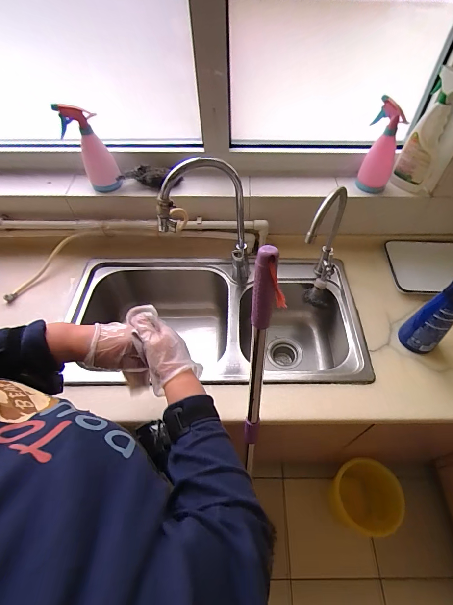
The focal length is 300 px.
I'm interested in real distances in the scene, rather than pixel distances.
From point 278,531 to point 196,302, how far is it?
38.54 inches

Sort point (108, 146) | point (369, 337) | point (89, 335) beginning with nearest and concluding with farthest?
point (89, 335), point (369, 337), point (108, 146)

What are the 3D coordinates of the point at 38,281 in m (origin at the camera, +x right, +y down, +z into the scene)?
(-0.525, -0.054, 0.881)

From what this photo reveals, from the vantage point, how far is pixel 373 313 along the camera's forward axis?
2.592ft

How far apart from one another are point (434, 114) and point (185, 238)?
0.69 m

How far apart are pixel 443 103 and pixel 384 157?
0.507 ft

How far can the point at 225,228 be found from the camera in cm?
88.4

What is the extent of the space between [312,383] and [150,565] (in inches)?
21.20

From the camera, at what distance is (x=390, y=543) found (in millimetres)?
1057

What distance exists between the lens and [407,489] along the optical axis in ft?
3.86

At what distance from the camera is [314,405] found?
62.7 centimetres

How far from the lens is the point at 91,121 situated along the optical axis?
0.77 m

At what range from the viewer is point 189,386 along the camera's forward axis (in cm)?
42.7

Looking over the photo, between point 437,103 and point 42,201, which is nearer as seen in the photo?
point 437,103

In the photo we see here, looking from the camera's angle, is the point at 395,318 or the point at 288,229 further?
the point at 288,229

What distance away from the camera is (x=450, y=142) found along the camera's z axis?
71.3 centimetres

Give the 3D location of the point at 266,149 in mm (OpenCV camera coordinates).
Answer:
(119, -429, 866)

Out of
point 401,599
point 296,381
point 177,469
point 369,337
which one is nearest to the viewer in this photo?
point 177,469

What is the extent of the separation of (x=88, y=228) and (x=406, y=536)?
159.3cm

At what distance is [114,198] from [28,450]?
0.73 meters

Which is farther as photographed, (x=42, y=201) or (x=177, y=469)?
(x=42, y=201)

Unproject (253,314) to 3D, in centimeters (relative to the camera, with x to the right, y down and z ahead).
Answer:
(4.2, 1.9, 43.5)

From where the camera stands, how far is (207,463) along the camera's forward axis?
1.114 feet
